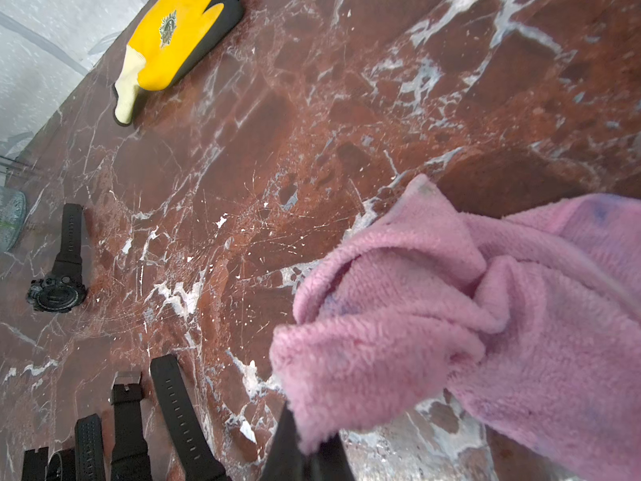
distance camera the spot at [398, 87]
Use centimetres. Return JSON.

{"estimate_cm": 19.2}

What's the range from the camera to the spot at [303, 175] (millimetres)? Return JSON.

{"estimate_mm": 215}

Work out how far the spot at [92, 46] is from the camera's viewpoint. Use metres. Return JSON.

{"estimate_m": 0.476}

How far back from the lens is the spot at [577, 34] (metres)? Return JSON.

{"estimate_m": 0.152}

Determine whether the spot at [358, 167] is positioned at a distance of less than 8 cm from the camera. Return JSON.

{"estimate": false}

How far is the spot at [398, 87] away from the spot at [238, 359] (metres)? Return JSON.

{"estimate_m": 0.223}

